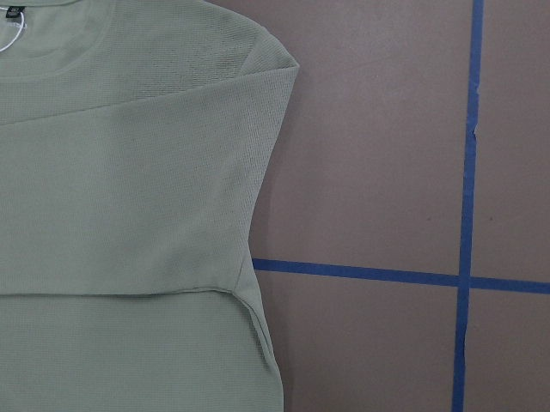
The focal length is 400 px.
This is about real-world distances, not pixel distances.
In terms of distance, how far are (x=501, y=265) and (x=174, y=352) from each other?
0.959 ft

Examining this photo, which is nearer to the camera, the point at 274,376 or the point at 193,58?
the point at 274,376

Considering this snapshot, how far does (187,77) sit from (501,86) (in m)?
0.29

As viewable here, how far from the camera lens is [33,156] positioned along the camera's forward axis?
1.168 ft

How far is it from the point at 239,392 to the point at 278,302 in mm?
81

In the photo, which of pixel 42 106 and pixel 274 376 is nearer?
pixel 274 376

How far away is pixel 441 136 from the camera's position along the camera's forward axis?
357 mm

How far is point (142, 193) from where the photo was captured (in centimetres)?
35.2

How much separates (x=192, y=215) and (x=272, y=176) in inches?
3.10

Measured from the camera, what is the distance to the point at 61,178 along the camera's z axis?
0.35 meters

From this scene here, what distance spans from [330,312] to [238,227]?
108mm

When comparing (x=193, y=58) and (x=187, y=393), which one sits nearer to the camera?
(x=187, y=393)

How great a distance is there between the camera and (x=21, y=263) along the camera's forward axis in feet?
1.14

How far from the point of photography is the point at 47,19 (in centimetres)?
37.0

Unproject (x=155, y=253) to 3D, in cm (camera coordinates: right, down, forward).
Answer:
(-10.4, 4.3, 34.5)

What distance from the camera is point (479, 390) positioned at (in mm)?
337

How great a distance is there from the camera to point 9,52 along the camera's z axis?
1.205 feet

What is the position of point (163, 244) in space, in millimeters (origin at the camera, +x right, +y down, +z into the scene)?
(-98, 34, 346)

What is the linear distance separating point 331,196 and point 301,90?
101 millimetres

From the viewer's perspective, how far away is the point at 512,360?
1.113 ft

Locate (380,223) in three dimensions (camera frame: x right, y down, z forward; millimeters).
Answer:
(92, 17, 351)
